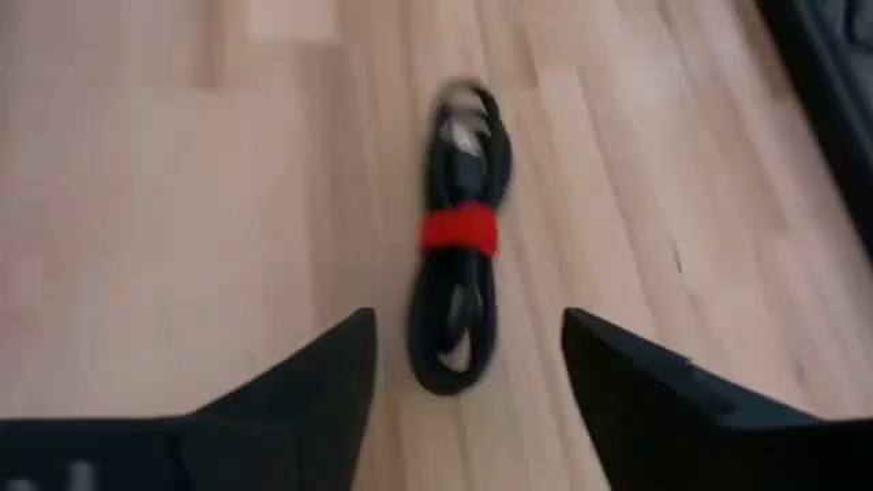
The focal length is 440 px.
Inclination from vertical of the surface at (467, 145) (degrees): 65 degrees
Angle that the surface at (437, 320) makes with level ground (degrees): 10 degrees
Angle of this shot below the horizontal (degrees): 70 degrees
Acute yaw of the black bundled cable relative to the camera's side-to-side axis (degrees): 81 degrees
